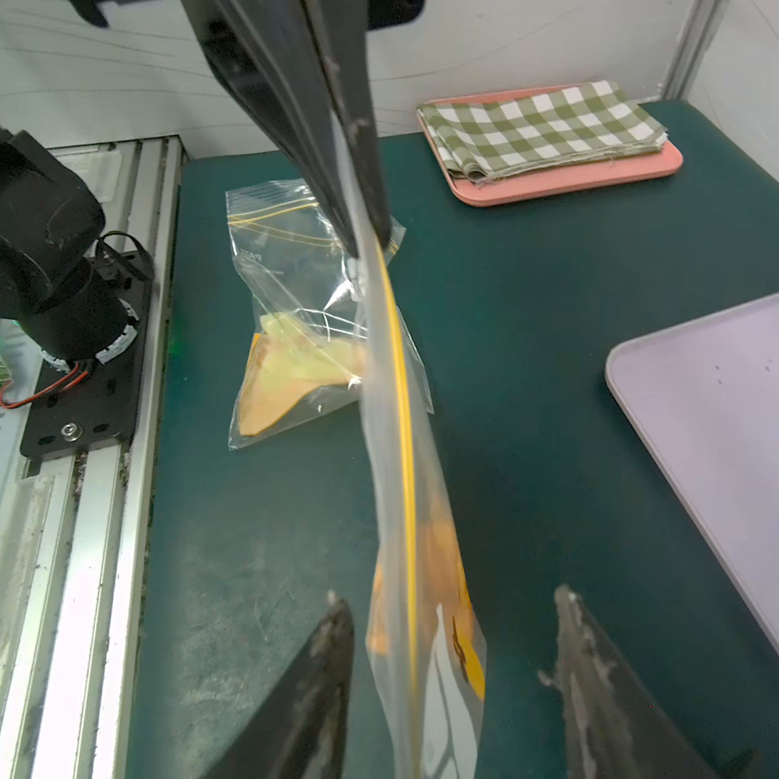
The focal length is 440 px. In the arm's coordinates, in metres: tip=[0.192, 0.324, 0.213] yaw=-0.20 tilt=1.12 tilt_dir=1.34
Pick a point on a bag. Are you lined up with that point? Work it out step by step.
Bag: at (324, 366)
Spot straight below the gripper: (429, 699)
Offset right in the image ≈ -0.093 m
Offset up in the image ≈ 0.209 m
Image right, in the arm's axes = (cos(yaw), sin(yaw)) = (cos(-0.20), sin(-0.20)) = (0.980, -0.199)
Image up, in the arm's axes = (-sin(yaw), cos(yaw)) = (0.199, 0.980)
Move = offset right × image right + offset up × image up = -0.093 × (0.980, -0.199) + 0.209 × (0.199, 0.980) = (-0.050, 0.223) m
Goal = tip + move = (0.192, 0.324) + (-0.050, 0.223) = (0.142, 0.547) m
Distance to move = √((-0.050)² + 0.223²) = 0.229 m
Lined up (within 0.02 m)? 0.229 ≥ 0.02, so no
